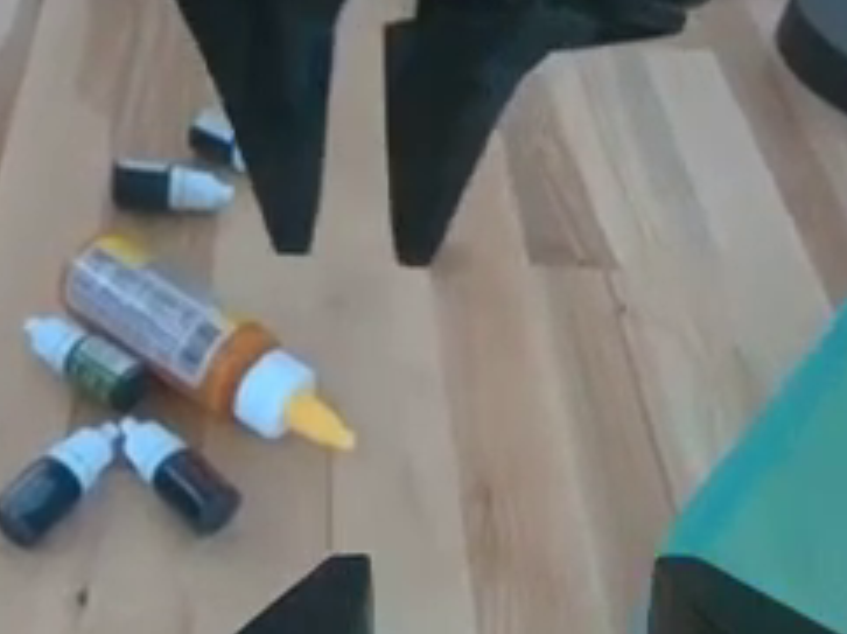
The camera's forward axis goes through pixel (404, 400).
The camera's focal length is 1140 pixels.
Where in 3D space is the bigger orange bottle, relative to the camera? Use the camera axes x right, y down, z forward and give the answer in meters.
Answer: [-0.062, -0.014, 0.377]
